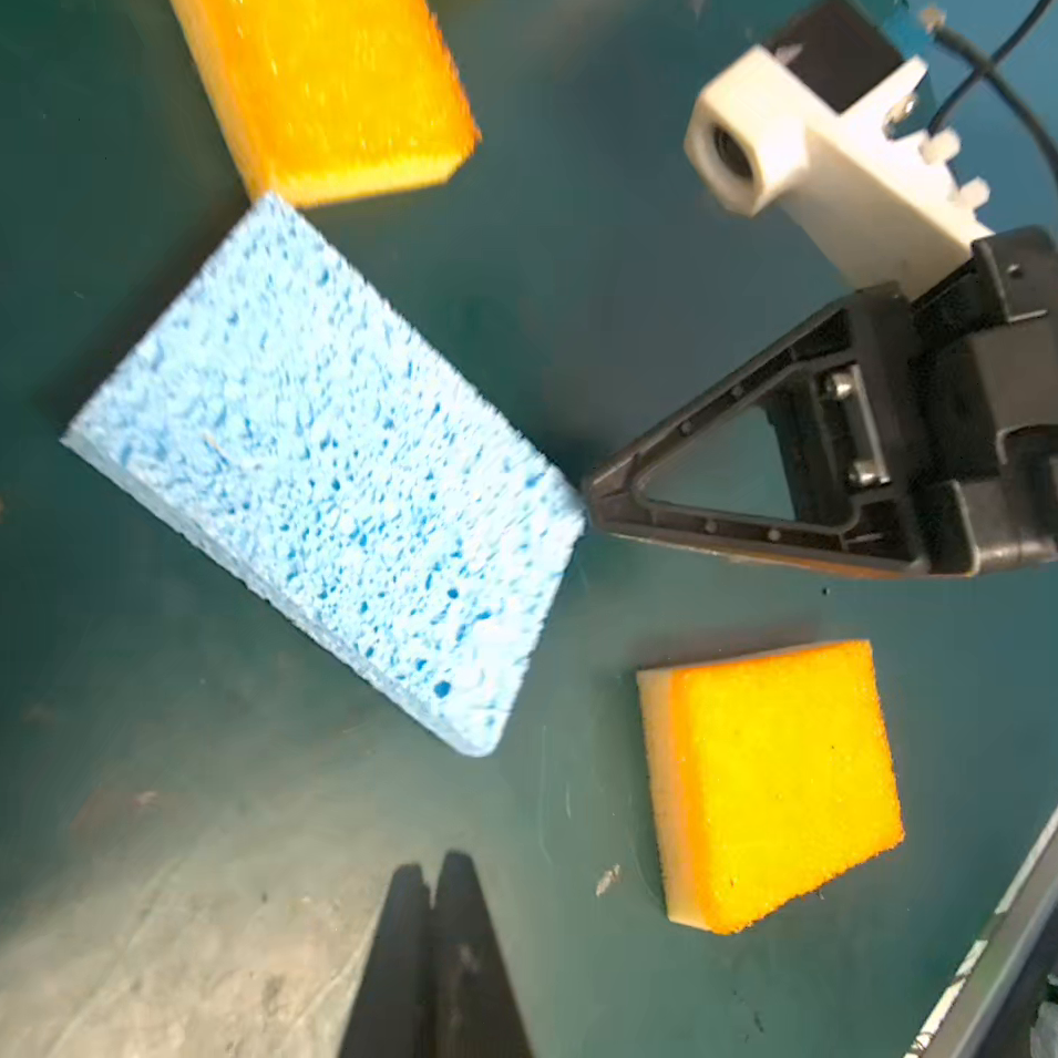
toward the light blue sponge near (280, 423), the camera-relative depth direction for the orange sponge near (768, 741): closer
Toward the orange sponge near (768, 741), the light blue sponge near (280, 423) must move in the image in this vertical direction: down.
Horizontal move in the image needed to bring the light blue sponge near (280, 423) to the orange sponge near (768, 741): right.
